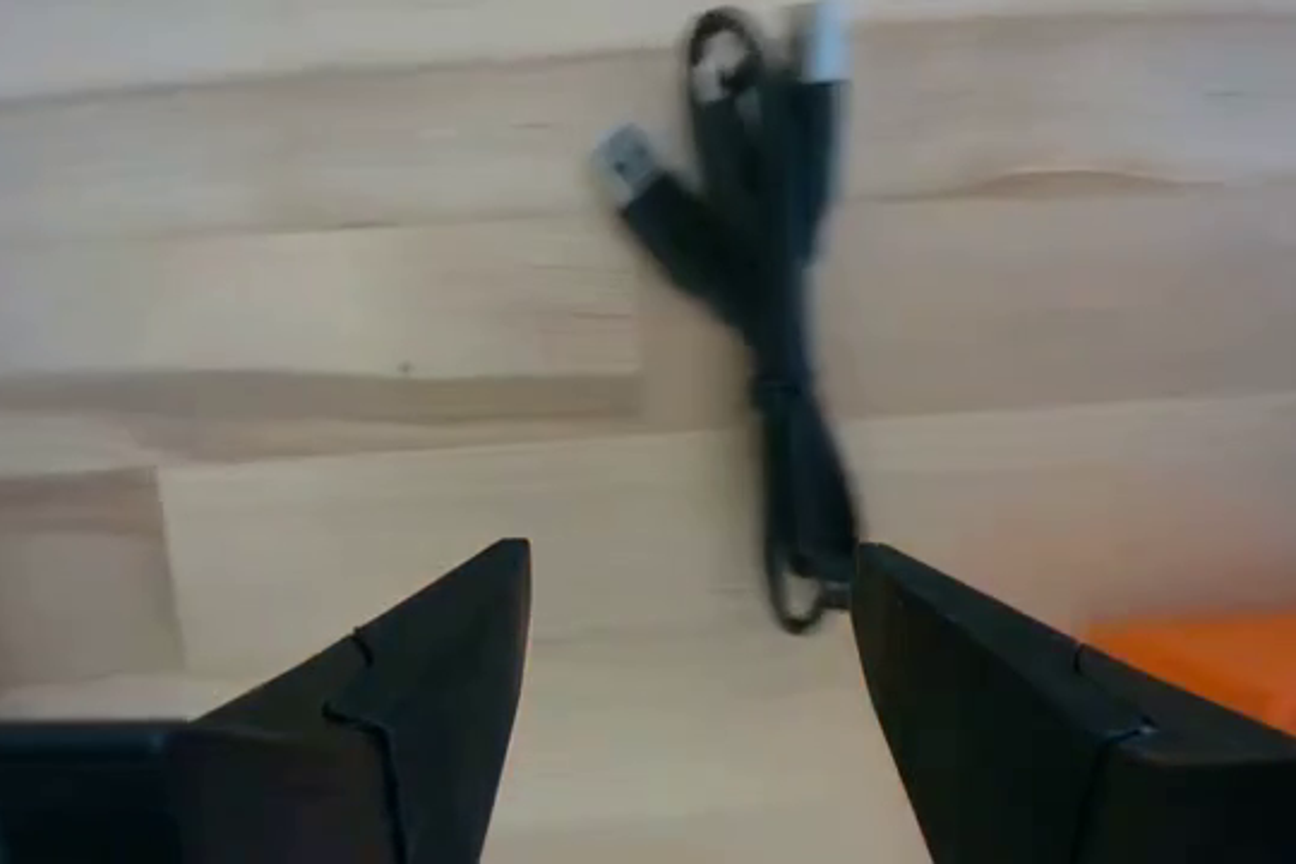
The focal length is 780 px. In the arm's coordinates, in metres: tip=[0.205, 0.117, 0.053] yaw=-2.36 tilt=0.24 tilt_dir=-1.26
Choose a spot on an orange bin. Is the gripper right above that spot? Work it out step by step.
Orange bin: pixel (1285, 663)
Spot straight below the gripper: (632, 485)
Offset right in the picture ≈ 0.132 m
Offset up in the picture ≈ -0.035 m
Picture right, in the arm's axes = (cos(yaw), sin(yaw)) = (cos(-2.36), sin(-2.36)) = (-0.710, -0.704)
Picture up, in the arm's axes = (-sin(yaw), cos(yaw)) = (0.704, -0.710)
Move = offset right * picture right + offset up * picture up = 0.132 * (-0.710, -0.704) + (-0.035) * (0.704, -0.710) = (-0.118, -0.068) m
Goal = tip + move = (0.205, 0.117) + (-0.118, -0.068) = (0.087, 0.049) m
Length of the move = sqrt((-0.118)^2 + (-0.068)^2) = 0.136 m
Lined up (within 0.02 m)? 0.136 >= 0.02, so no
